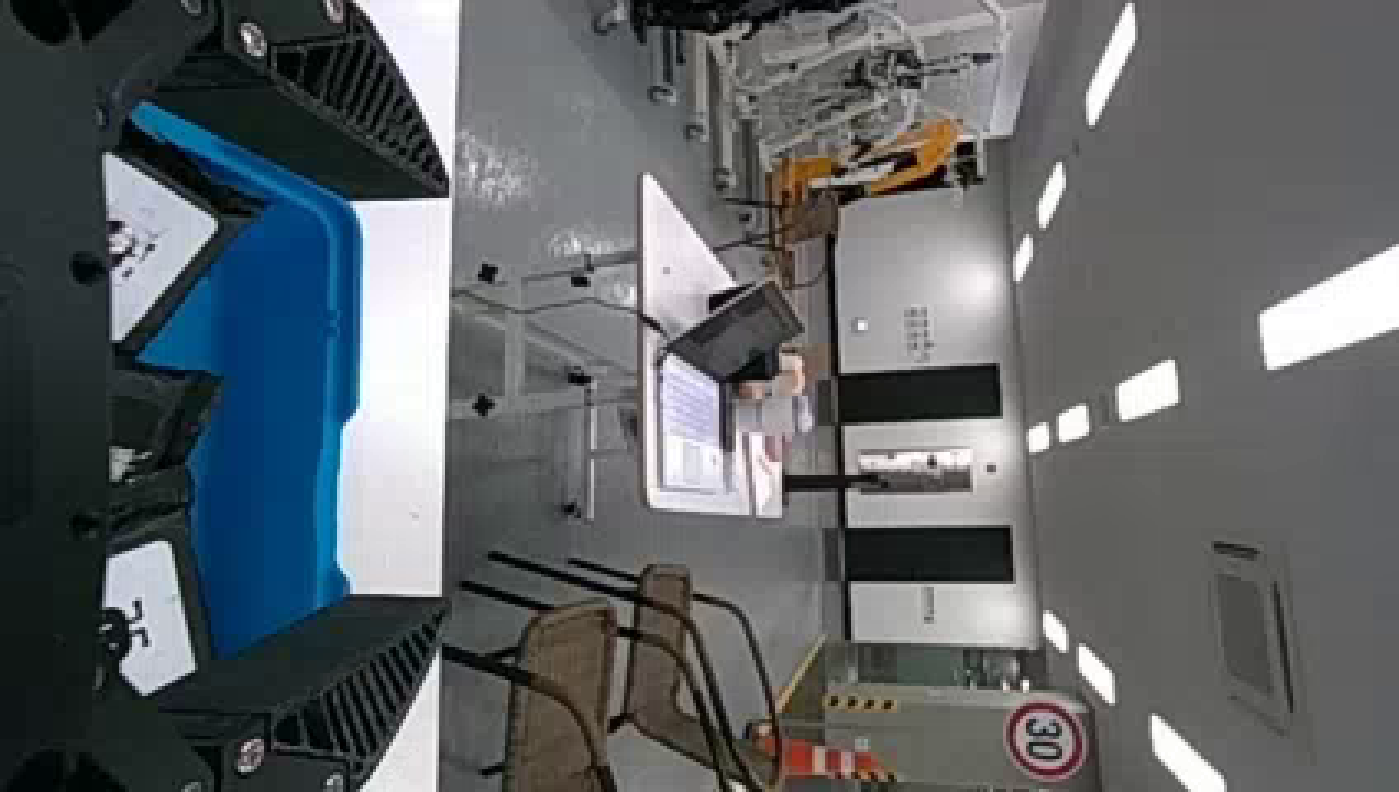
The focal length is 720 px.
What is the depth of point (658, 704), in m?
1.905
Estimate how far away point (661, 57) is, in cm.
347.9
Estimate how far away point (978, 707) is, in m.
7.016
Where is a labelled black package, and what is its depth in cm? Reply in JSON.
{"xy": [163, 397], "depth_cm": 30.8}
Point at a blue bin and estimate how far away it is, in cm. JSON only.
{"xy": [265, 325], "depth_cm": 37.9}
